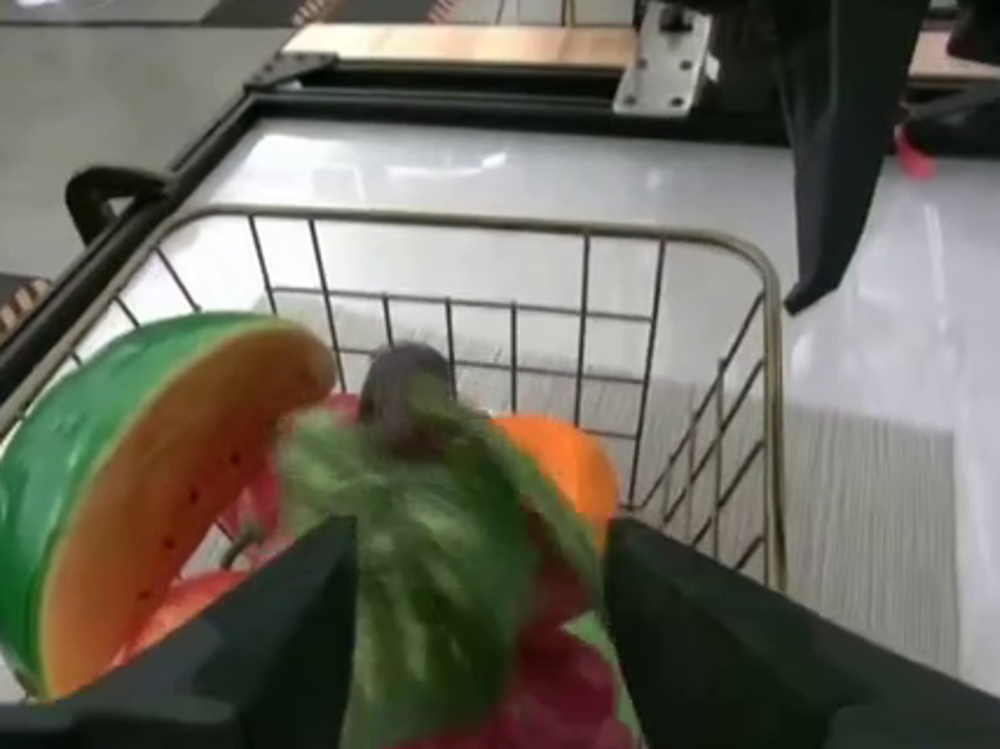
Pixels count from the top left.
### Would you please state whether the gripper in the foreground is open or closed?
Partly open, around an item.

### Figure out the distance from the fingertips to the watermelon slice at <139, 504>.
0.134m in a straight line.

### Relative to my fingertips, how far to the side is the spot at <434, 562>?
It comes to 0.007m left.

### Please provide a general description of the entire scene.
A wire basket holding what appear to be artificial fruits and vegetables stands on a glossy white surface with a dark frame. The dark fingers of a gripper extend into the foreground around a blurred green and magenta item. Another black mechanical part is visible at the upper right.

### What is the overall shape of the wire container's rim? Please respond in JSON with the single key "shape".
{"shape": "rounded rectangle"}

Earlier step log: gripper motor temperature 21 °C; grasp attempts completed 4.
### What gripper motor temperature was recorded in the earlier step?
The recorded gripper motor temperature was 21 °C.

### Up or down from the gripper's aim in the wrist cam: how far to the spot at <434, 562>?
A correction of 0.010m down.

